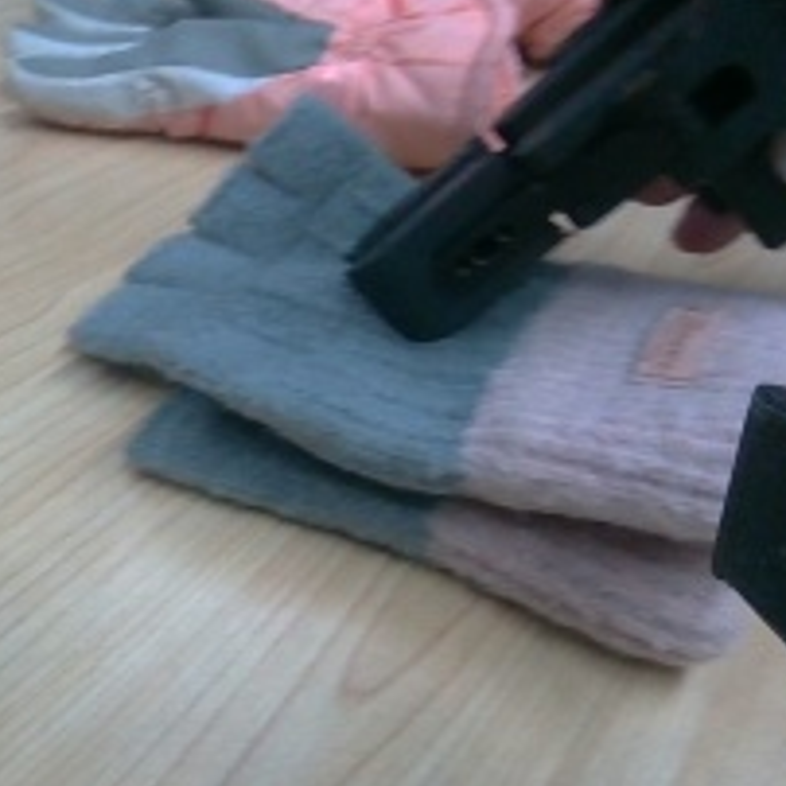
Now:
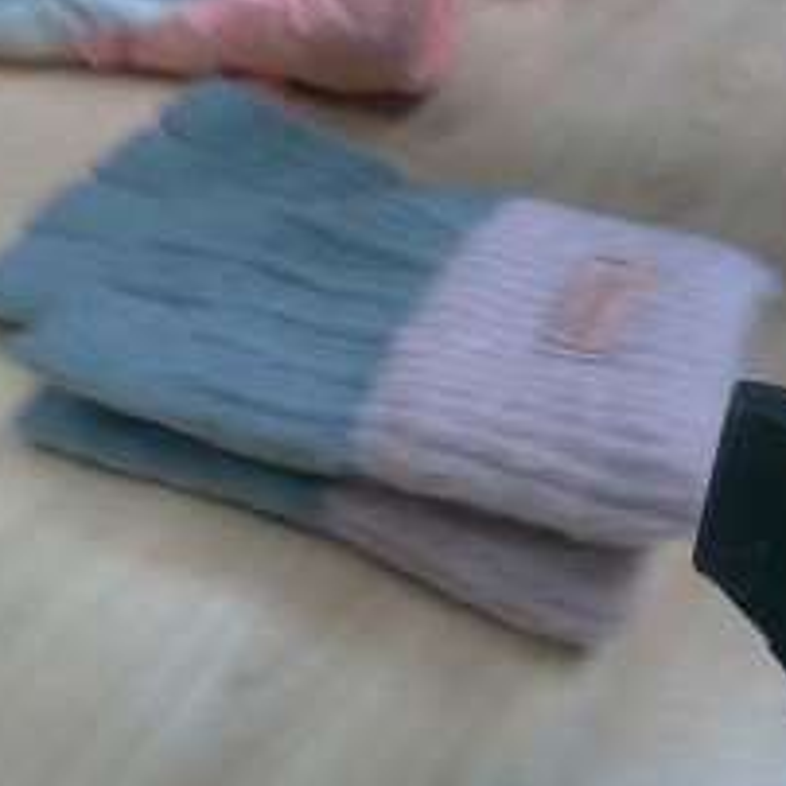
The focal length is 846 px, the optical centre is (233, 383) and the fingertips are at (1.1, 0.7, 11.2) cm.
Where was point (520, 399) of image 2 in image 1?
[615, 416]
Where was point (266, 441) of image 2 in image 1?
[376, 449]
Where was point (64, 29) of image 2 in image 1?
[150, 102]
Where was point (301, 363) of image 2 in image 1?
[404, 397]
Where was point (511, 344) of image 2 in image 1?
[601, 376]
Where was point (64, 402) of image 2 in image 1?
[172, 433]
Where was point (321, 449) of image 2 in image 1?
[429, 459]
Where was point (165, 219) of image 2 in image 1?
[261, 271]
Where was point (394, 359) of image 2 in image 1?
[492, 392]
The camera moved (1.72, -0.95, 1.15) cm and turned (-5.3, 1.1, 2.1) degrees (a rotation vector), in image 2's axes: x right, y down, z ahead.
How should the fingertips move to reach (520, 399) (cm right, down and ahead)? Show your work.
Match in image 1: (615, 416)
Lens distortion: small
Without the rotation = (615, 416) rotated by (5.3, -1.1, -2.1) degrees = (596, 324)
Disparity in x = 596 - 520 = 76 px
Pixels from centre = 596 - 233 = 363 px
Depth = (focal length * move right - pixels from centre * move ahead) / disparity = (846 * 1.72 - 363 * 1.15) / 76 = (1455.12 - 417.45) / 76 = 1037.67 / 76 = 13.7 cm
Right of the camera = (x - centre x) * depth / focal length = (520 - 233) * 13.7 / 846 = 4.6 cm
Down from the camera = (y - centre y) * depth / focal length = (399 - 383) * 13.7 / 846 = 0.3 cm
Offset = (right, down, depth) - fingertips = (4.6, 0.3, 13.7) - (1.1, 0.7, 11.2) = (3.5, -0.4, 2.5) cm
Between the fingers? no
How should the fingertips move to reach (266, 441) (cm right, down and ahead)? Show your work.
Match in image 1: (376, 449)
Lens distortion: small
Without the rotation = (376, 449) rotated by (5.3, -1.1, -2.1) degrees = (360, 366)
Disparity in x = 360 - 266 = 94 px
Pixels from centre = 360 - 233 = 127 px
Depth = (focal length * move right - pixels from centre * move ahead) / disparity = (846 * 1.72 - 127 * 1.15) / 94 = (1455.12 - 146.05) / 94 = 1309.07 / 94 = 13.9 cm
Right of the camera = (x - centre x) * depth / focal length = (266 - 233) * 13.9 / 846 = 0.5 cm
Down from the camera = (y - centre y) * depth / focal length = (441 - 383) * 13.9 / 846 = 1.0 cm
Offset = (right, down, depth) - fingertips = (0.5, 1.0, 13.9) - (1.1, 0.7, 11.2) = (-0.6, 0.3, 2.7) cm
Between the fingers? no
